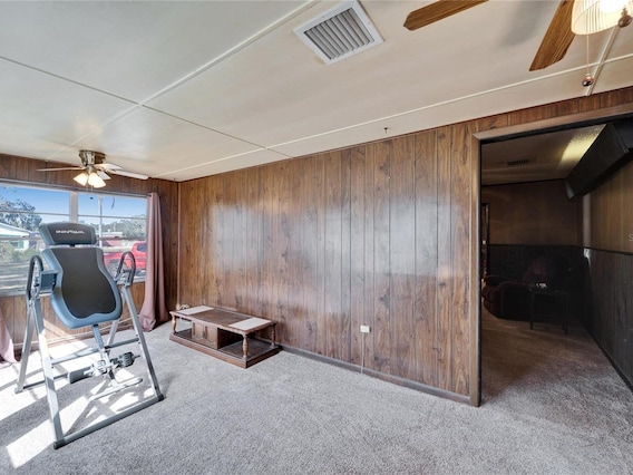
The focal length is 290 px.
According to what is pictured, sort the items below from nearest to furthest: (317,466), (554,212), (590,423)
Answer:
(317,466) < (590,423) < (554,212)

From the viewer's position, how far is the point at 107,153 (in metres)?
3.41

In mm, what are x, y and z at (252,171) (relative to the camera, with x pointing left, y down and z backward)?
(918, -948, -4149)

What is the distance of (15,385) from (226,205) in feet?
9.81

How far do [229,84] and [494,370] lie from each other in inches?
144

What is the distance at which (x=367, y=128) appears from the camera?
270 cm

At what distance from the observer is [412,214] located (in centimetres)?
281

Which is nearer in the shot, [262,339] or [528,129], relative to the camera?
[528,129]

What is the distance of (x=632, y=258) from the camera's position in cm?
281

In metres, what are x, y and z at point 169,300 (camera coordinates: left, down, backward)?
(2.59, 1.11, -5.11)

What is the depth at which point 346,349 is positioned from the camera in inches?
127

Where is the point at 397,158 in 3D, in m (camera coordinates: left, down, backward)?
(-0.80, -0.78, -2.90)

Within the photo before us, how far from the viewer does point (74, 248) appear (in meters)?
2.83

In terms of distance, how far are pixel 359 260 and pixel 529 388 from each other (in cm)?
197

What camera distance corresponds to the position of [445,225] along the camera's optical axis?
2632 millimetres

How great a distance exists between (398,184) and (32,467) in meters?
3.43

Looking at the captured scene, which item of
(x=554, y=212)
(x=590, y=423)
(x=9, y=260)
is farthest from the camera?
(x=554, y=212)

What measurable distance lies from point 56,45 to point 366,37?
158 centimetres

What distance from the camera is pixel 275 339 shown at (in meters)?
3.86

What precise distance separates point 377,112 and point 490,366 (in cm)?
295

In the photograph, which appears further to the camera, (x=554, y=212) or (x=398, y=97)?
(x=554, y=212)

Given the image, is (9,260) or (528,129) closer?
(528,129)

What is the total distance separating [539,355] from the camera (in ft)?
11.7
